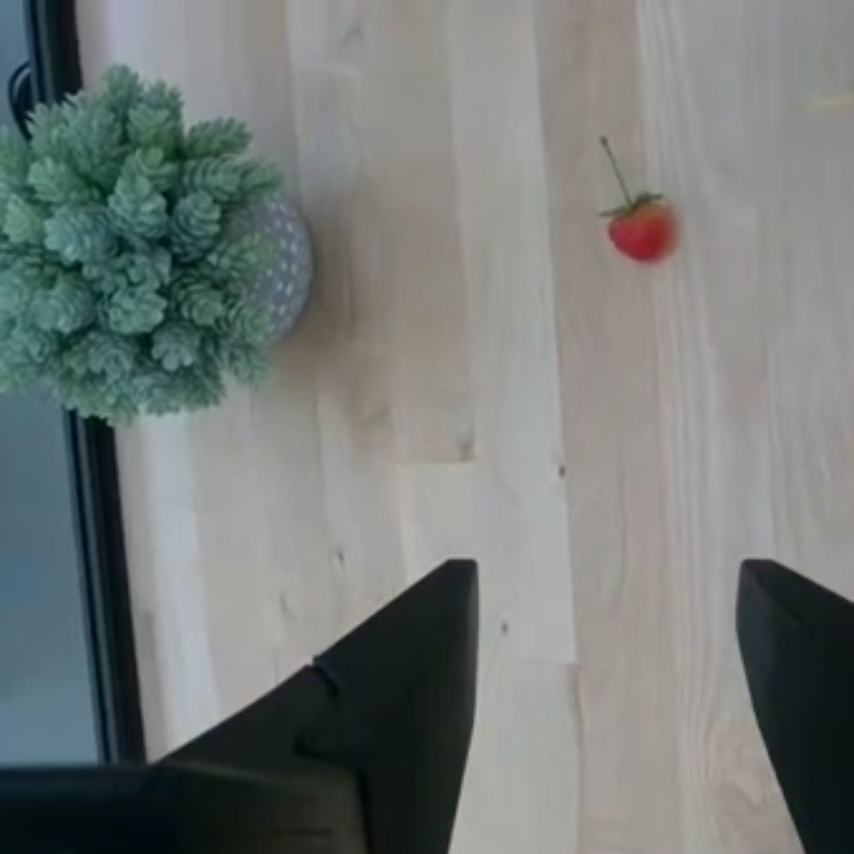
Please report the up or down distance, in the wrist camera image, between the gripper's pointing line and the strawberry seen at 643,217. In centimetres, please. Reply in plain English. Around 3.5 centimeters up, I think.
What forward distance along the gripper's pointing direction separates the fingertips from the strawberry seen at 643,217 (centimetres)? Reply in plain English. Still 26.4 centimeters.
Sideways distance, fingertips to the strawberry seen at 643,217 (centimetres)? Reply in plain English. 3.3 centimeters to the right, more or less.
